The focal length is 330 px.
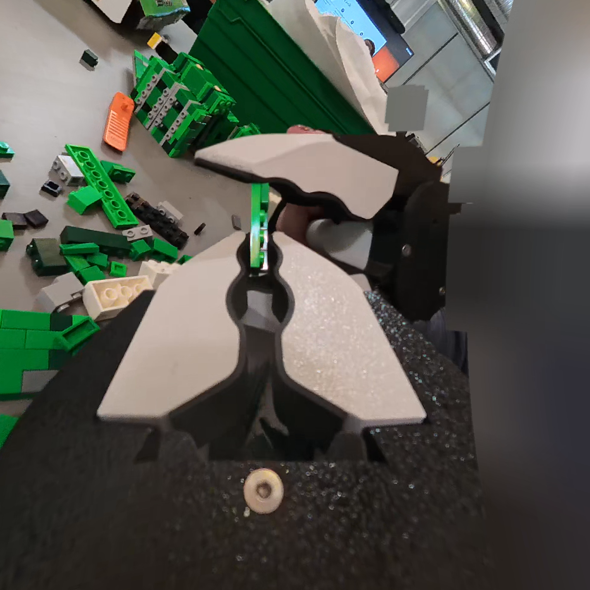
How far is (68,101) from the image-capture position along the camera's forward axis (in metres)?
0.210

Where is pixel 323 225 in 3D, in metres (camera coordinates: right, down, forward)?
(0.015, -0.040, 0.182)

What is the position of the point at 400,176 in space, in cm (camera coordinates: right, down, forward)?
(4.9, -5.7, 15.8)

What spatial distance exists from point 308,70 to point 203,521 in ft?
1.566

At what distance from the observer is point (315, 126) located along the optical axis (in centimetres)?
45.2

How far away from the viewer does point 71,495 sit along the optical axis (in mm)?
53

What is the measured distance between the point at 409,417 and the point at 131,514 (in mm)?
50

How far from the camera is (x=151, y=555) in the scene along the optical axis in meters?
0.046

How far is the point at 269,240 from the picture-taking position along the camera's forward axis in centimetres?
11.9

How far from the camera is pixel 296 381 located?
73 mm

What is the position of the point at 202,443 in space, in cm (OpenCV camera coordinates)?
(-2.1, 3.2, 7.5)

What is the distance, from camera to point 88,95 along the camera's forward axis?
0.759ft

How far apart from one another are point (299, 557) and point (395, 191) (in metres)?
0.147

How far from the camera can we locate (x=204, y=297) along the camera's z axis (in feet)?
0.299

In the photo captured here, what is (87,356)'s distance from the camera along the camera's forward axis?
0.238ft
